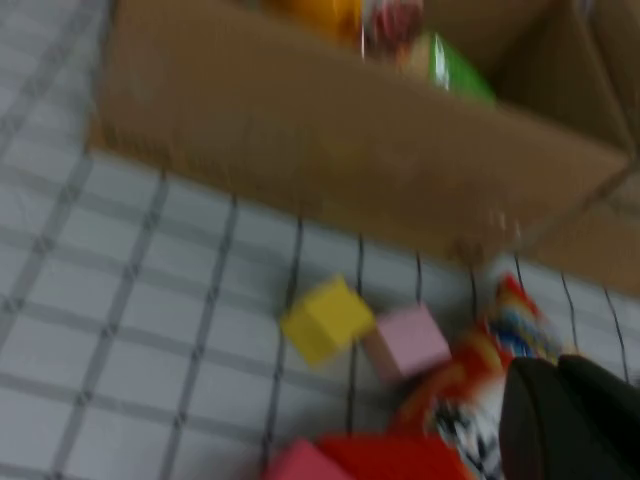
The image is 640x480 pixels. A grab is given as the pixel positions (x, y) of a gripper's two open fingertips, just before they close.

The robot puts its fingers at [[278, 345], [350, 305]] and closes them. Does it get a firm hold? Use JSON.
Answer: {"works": true}

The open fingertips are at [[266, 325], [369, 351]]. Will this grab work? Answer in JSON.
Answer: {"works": false, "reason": "blocked"}

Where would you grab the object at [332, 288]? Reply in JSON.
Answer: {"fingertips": [[317, 283], [327, 381]]}

